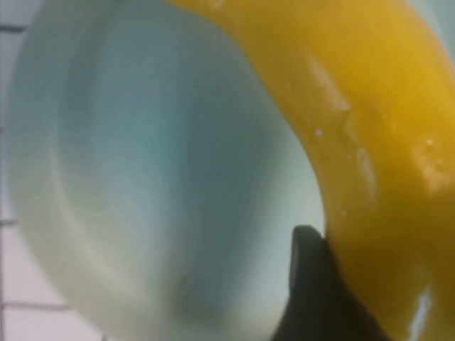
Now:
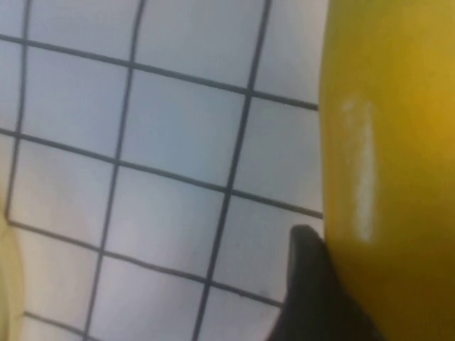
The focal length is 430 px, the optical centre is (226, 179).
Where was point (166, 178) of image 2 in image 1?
out of view
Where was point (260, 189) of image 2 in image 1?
out of view
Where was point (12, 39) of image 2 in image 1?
out of view
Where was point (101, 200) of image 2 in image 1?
out of view
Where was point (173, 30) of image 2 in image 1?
out of view
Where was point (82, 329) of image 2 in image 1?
out of view
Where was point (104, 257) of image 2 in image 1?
out of view
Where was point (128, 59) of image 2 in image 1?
out of view
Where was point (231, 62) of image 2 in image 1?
out of view
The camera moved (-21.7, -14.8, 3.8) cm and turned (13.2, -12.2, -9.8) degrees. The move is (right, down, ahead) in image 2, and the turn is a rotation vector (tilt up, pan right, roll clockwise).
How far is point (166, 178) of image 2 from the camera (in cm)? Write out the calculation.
In image 1: out of view, so can't triangulate
Depth ≈ 21.1 cm
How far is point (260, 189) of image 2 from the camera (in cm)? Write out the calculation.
In image 1: out of view, so can't triangulate
Depth ≈ 19.9 cm
